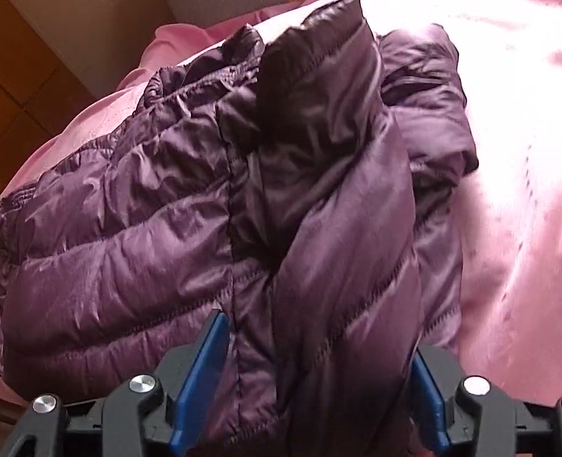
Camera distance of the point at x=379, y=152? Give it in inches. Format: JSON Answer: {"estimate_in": 4.4}
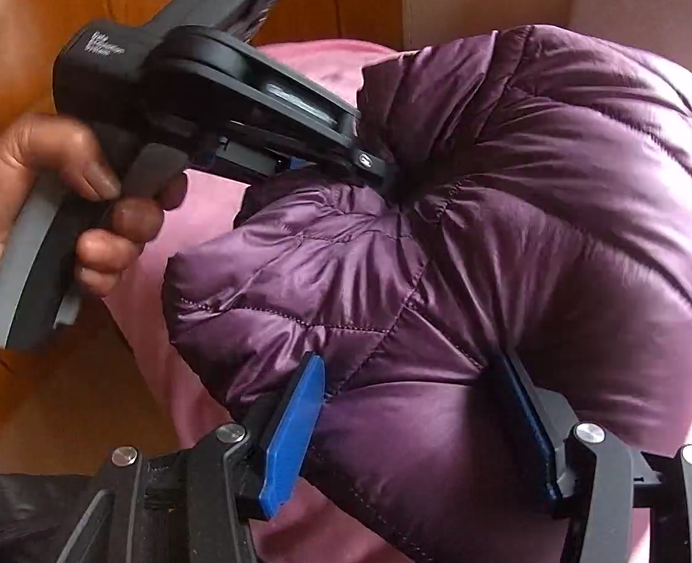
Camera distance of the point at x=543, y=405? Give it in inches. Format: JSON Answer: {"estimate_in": 3.3}
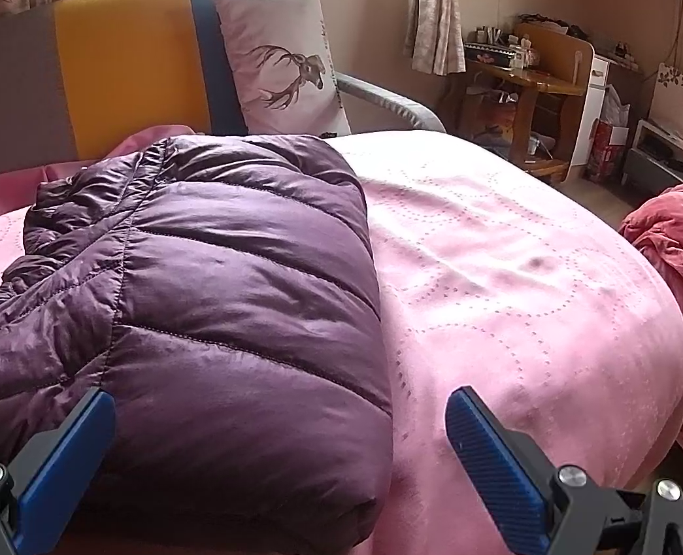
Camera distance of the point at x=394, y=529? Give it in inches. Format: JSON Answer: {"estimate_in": 7.6}
